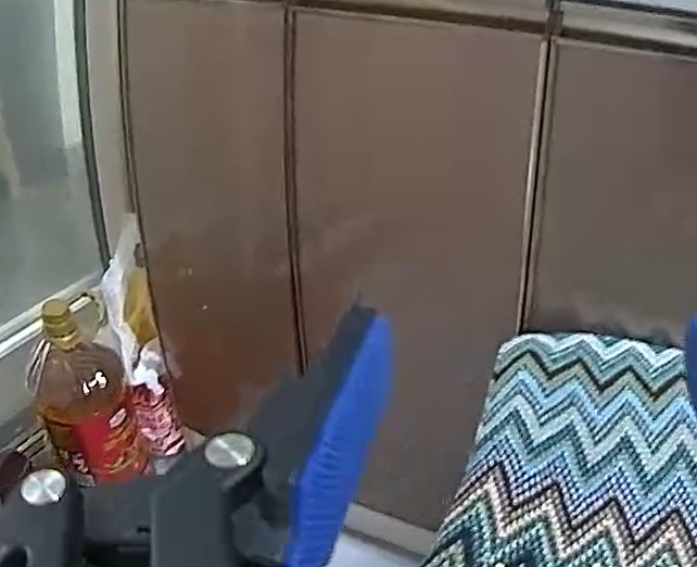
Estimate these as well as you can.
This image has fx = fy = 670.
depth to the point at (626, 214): 20.5 in
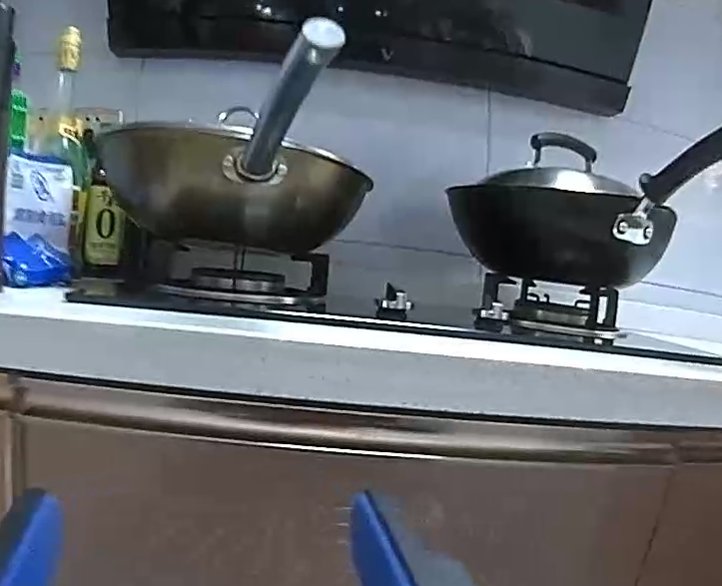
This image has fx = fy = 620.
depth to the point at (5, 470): 16.1 in
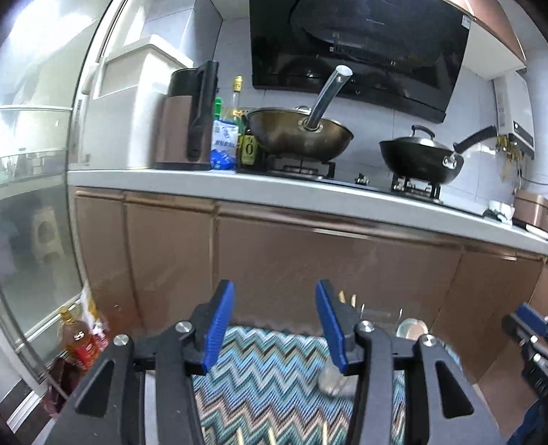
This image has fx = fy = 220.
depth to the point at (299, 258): 16.6 in
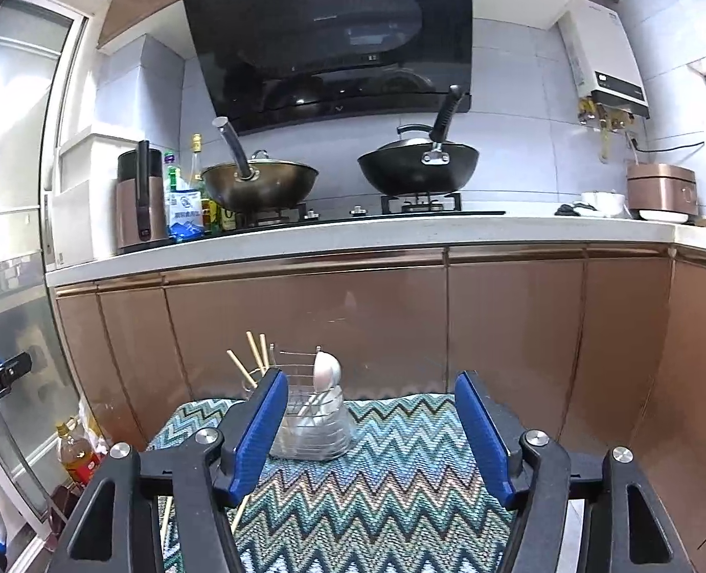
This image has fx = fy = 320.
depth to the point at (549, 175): 38.4 in
